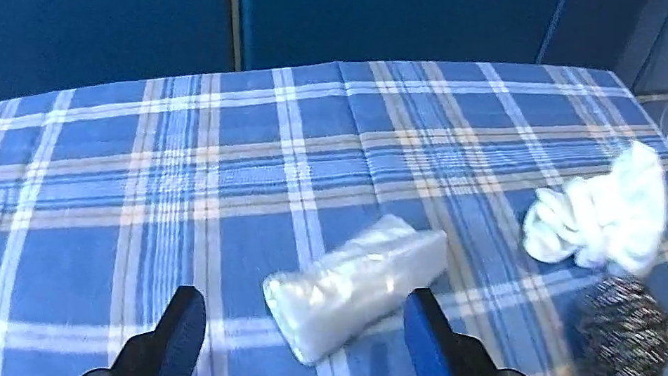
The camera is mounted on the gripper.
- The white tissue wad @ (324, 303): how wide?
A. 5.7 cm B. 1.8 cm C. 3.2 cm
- C
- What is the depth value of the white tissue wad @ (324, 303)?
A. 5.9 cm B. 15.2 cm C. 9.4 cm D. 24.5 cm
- B
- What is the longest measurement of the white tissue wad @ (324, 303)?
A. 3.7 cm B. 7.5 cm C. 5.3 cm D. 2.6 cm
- B
